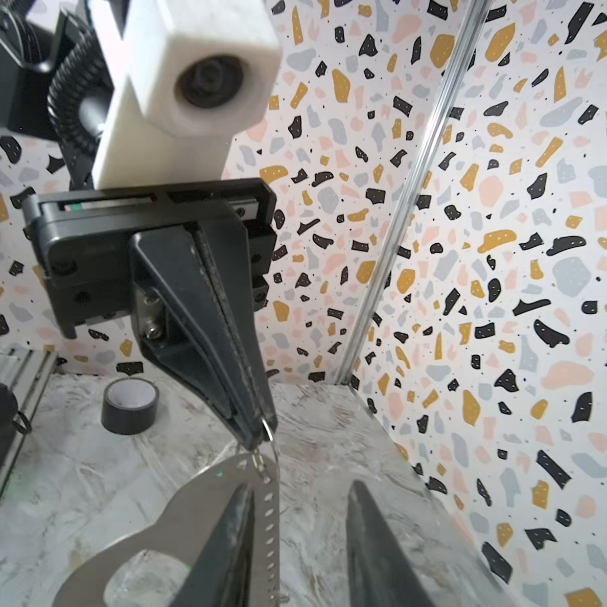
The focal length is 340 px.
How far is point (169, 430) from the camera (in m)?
0.637
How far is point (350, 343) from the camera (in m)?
1.007
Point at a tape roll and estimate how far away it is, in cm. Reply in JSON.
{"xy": [130, 403], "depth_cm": 60.7}
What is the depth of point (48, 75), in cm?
18.6
